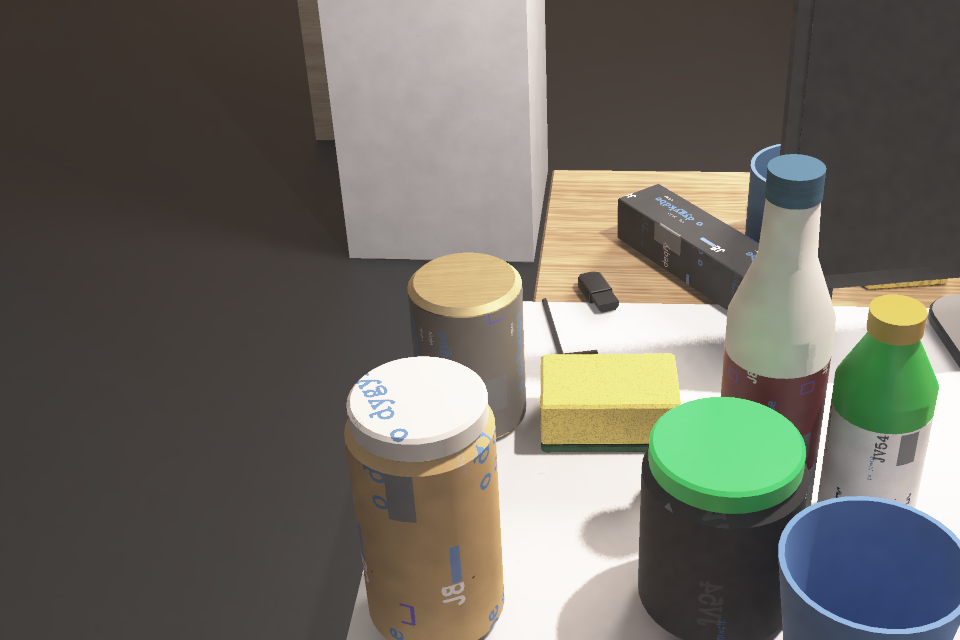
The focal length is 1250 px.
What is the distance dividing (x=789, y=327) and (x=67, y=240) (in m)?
2.012

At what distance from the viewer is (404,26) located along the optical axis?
2054 millimetres

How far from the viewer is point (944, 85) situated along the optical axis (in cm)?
74.7

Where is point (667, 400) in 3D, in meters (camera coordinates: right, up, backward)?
(0.121, -0.052, -0.807)

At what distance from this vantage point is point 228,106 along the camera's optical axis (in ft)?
9.578

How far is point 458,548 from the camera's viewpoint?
2.129ft

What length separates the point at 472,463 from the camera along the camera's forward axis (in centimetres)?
62.6

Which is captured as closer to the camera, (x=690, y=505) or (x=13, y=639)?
(x=690, y=505)

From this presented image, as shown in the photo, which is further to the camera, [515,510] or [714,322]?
[714,322]

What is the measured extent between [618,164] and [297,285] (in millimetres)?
742

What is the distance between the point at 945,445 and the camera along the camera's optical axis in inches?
32.19

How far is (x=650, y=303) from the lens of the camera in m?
0.973

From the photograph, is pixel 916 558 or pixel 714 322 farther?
pixel 714 322

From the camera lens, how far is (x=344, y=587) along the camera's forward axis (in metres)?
1.644

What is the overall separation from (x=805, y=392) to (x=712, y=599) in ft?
0.426

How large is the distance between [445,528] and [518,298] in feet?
0.673

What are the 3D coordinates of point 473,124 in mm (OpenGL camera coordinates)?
(-11, 334, -2139)
